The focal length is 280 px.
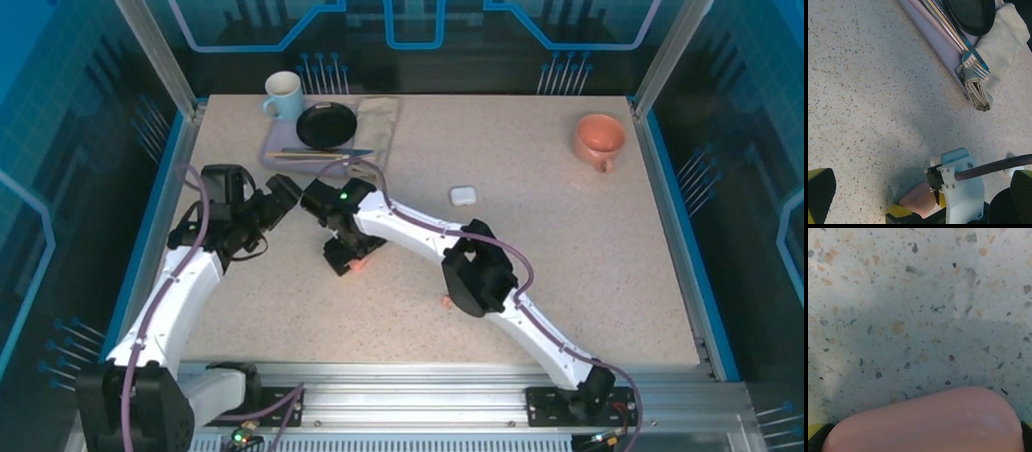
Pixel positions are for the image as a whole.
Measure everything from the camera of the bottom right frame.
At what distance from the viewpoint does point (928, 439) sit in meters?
0.075

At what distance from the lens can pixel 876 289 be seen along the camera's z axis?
7.8 cm

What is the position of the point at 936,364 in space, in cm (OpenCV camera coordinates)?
(0.5, 0.7, 8.6)

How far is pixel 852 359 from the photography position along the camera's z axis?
8.5 cm

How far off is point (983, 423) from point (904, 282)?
0.146 ft

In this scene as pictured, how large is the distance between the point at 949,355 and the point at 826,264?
0.145 feet

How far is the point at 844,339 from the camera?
0.083 metres

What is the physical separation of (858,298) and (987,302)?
3.7 cm

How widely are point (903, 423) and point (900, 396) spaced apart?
0.013 m

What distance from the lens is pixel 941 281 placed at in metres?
0.077

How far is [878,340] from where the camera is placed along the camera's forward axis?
0.272ft

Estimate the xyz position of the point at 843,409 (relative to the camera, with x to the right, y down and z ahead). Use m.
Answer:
(-0.025, 0.023, 0.091)

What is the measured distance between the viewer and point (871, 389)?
0.088 metres

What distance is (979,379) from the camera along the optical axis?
0.088 metres
